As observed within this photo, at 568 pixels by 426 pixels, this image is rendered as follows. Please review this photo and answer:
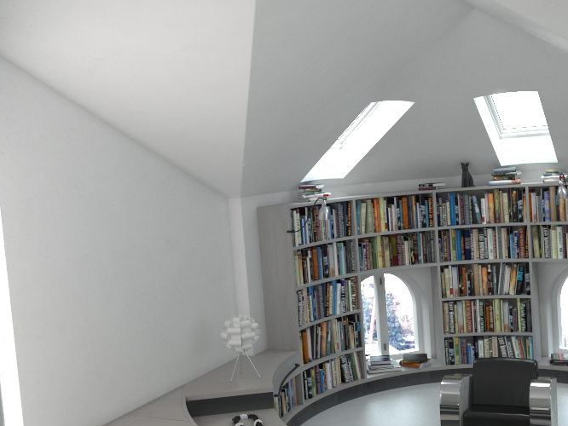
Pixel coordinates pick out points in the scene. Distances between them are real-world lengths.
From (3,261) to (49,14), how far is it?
5.05 feet

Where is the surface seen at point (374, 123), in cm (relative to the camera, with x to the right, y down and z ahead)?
(89, -88, 739)

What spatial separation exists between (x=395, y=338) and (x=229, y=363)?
20.8m

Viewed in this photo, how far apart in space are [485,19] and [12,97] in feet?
12.0

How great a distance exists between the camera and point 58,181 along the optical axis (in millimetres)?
5085

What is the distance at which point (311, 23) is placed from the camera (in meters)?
4.42

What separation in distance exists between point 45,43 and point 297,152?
2709mm

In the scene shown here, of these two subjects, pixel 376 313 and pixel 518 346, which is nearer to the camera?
pixel 518 346

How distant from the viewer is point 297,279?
7.14m

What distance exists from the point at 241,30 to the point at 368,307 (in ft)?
74.8

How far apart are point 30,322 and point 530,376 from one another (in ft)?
12.6

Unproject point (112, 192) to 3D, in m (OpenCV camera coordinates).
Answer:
(-1.26, -0.15, 5.55)

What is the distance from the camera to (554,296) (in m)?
8.11

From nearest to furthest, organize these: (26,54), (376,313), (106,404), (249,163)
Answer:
(26,54) → (106,404) → (249,163) → (376,313)

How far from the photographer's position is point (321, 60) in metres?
5.03

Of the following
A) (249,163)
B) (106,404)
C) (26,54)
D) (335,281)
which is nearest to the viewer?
(26,54)

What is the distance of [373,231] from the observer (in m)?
7.81

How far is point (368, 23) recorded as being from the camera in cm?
494

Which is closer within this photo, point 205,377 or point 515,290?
point 205,377

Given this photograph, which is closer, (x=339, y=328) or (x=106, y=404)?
(x=106, y=404)

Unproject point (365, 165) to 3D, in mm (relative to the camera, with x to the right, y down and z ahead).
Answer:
(835, -484, 7745)

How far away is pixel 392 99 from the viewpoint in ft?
22.2

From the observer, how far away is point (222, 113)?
16.9 ft
